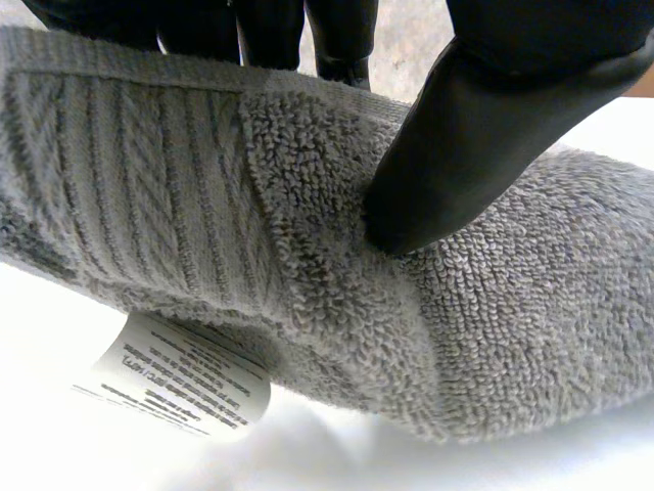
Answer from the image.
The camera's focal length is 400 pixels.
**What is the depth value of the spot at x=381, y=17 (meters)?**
0.779

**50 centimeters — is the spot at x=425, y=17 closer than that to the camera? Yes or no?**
no

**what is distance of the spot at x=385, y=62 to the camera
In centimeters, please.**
82.1

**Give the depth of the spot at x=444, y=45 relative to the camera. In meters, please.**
0.887

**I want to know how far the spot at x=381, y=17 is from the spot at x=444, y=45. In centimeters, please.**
18.7

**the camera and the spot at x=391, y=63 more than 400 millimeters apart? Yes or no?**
yes

